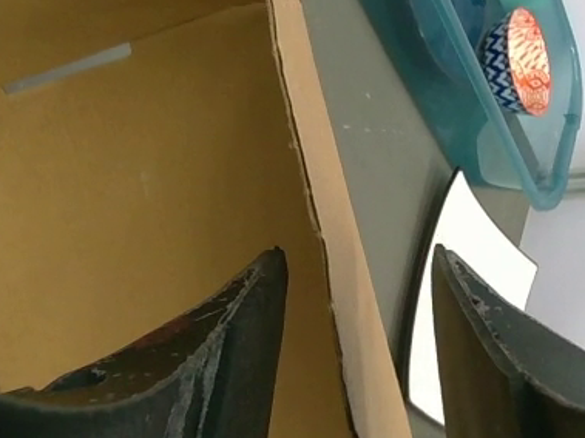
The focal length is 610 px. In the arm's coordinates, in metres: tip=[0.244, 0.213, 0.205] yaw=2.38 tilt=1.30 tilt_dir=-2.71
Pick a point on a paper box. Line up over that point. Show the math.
Paper box: pixel (64, 212)
Spot straight below the gripper: (153, 273)
Offset right in the picture: about -0.014 m
Offset up in the picture: about 0.022 m
Picture right, in the arm's axes = (cos(yaw), sin(yaw)) = (cos(2.38), sin(2.38)) = (-0.724, 0.690)
Picture up, in the arm's axes = (-sin(yaw), cos(yaw)) = (-0.690, -0.724)
Move = offset right * picture right + offset up * picture up = -0.014 * (-0.724, 0.690) + 0.022 * (-0.690, -0.724) = (-0.005, -0.026) m
Goal = tip + move = (0.244, 0.213) + (-0.005, -0.026) = (0.239, 0.187) m
Distance to move = sqrt((-0.005)^2 + (-0.026)^2) = 0.026 m
Lined up before moving (within 0.02 m)? 0.026 >= 0.02, so no
